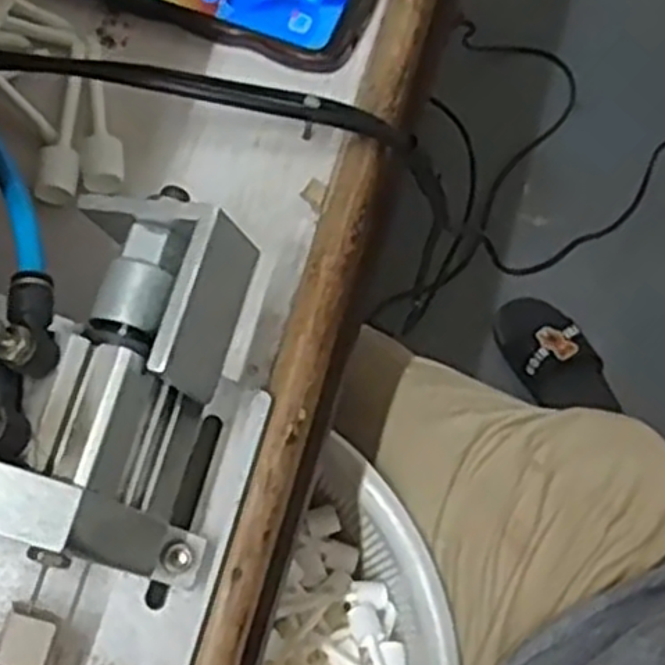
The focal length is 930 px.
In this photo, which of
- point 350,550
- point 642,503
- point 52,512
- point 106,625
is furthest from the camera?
point 350,550

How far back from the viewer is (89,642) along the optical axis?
0.33 meters

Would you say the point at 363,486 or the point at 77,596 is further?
the point at 363,486

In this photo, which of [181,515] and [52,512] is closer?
[52,512]

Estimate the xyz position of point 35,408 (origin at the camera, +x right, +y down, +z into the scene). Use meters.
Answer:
(-0.095, 0.025, 0.291)

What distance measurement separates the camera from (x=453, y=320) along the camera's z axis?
3.745 feet

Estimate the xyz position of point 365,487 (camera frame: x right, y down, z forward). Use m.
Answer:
(0.019, 0.093, 0.554)

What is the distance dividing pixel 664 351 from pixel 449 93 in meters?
0.42

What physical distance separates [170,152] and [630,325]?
889 millimetres

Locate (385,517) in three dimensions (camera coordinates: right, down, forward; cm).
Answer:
(3.1, 11.0, 55.1)

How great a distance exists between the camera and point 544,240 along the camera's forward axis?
1216 millimetres

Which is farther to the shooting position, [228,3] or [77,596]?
[228,3]

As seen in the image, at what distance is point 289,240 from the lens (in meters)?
0.41

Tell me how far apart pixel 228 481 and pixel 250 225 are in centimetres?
11.6

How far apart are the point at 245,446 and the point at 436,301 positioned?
792mm

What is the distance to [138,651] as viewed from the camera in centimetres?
33.7

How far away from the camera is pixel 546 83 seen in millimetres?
1277

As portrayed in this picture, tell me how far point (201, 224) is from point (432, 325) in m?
0.83

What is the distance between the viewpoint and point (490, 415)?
56.8 centimetres

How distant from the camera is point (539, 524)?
20.00 inches

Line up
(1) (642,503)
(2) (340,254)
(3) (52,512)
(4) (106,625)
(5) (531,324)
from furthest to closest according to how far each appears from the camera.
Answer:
(5) (531,324)
(1) (642,503)
(2) (340,254)
(4) (106,625)
(3) (52,512)

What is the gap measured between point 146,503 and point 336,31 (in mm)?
242

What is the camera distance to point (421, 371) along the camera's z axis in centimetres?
61.7
